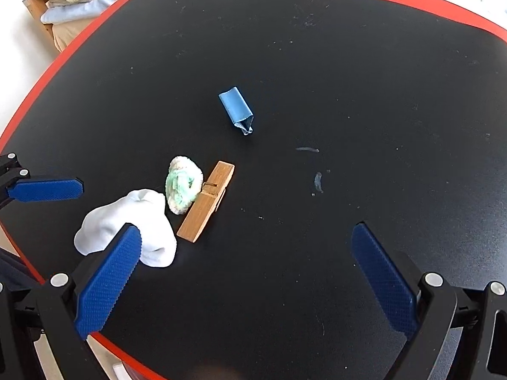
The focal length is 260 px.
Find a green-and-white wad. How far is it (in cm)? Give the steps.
Location: (183, 184)
Edges: (175, 214), (190, 159)
Size in pixels = √((190 − 175)² + (214 − 159)²) = 57 px
True size ≈ 3.6 cm
Depth = focal length × true size / size in pixels = 260 × 3.6 / 57 = 16.4 cm
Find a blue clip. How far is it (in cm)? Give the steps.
Location: (237, 109)
Edges: (228, 90), (250, 134)
Size in pixels = √((250 − 228)² + (134 − 90)²) = 49 px
True size ≈ 3.7 cm
Depth = focal length × true size / size in pixels = 260 × 3.7 / 49 = 19.6 cm
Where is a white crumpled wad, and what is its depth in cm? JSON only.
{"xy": [148, 219], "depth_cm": 13.5}
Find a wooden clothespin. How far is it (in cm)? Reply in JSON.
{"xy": [207, 203], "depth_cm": 15.9}
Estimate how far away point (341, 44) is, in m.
0.231
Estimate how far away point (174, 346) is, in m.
0.123
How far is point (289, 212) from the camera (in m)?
0.159
